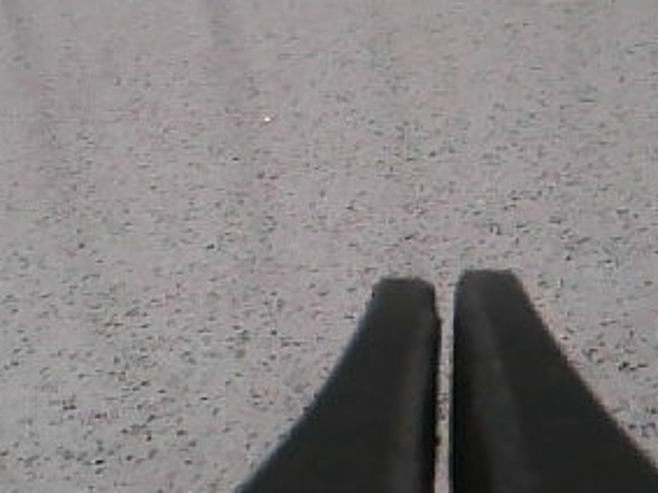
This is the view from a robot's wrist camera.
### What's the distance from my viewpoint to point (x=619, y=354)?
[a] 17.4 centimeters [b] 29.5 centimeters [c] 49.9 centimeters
b

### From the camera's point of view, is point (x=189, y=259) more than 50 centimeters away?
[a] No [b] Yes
a

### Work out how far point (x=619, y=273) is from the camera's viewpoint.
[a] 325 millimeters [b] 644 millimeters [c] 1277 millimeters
a

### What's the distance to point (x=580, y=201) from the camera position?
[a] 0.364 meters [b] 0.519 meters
a

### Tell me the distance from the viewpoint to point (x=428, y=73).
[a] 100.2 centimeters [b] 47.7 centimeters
b

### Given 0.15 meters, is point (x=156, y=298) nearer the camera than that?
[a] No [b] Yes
a

